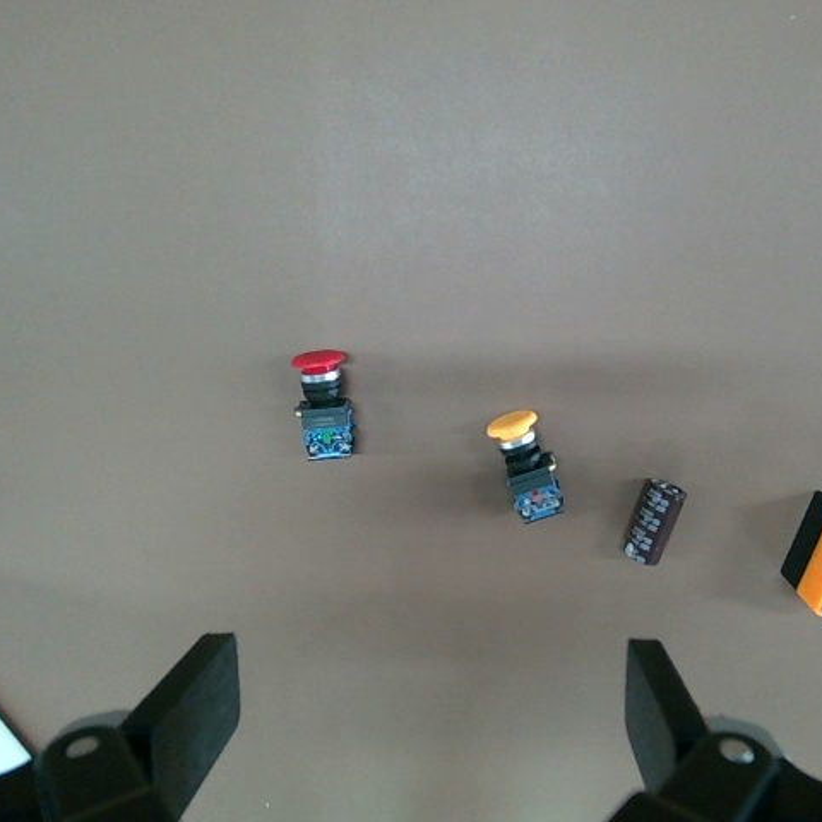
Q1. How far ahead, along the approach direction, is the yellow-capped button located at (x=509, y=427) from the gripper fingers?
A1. 0.33 metres.

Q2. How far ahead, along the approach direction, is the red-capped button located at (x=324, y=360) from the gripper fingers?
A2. 0.33 metres.

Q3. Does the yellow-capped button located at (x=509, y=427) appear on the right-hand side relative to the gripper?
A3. Yes.

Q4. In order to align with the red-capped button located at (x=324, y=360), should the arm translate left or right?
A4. Left.

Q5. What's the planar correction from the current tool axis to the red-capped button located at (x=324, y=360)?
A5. Left 0.10 metres and up 0.06 metres.

